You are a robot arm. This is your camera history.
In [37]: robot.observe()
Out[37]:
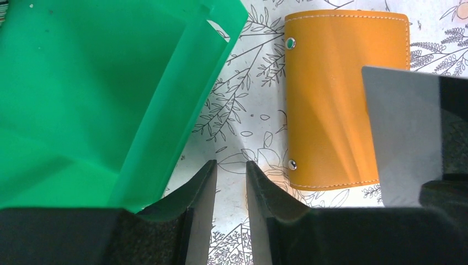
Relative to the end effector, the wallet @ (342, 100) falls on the right.
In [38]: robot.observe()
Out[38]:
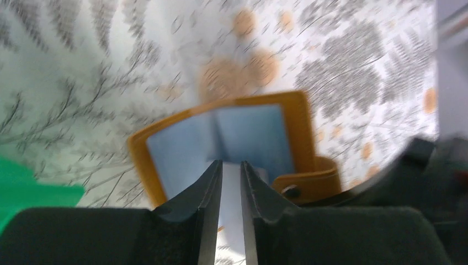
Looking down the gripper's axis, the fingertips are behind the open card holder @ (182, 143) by 17 mm.
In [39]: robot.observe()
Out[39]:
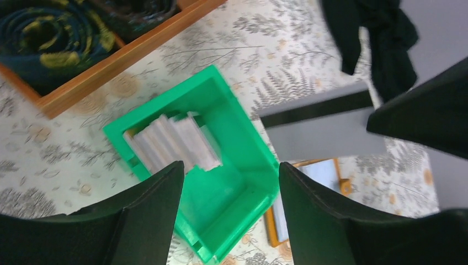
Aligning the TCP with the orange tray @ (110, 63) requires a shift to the left.
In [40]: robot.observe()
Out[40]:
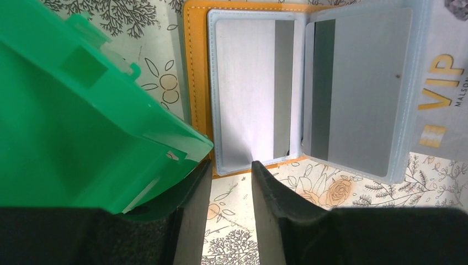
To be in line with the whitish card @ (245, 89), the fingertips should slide 8 mm right.
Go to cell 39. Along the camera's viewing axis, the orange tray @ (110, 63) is 216 mm out.
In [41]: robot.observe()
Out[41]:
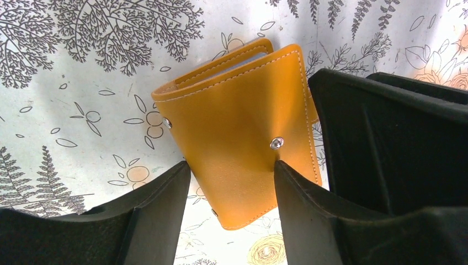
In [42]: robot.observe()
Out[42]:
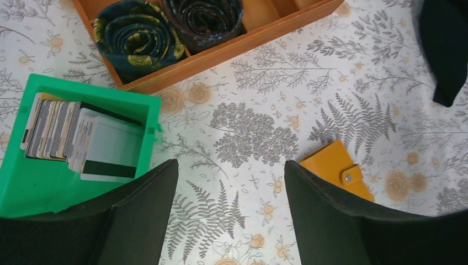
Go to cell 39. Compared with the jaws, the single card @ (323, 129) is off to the right.
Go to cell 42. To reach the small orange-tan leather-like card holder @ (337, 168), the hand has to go right.
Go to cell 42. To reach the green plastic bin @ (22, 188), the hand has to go left.
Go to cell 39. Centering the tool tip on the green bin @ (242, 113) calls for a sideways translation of 10 mm right.
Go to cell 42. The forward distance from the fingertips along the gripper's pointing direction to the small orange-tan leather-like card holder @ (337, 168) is 96 mm.
